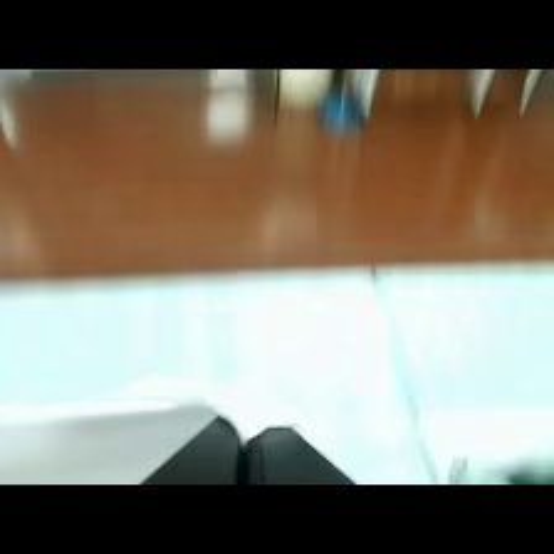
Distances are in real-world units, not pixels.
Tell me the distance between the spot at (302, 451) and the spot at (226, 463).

0.8 in

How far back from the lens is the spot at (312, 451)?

5.9 in

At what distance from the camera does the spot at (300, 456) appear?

5.8 in

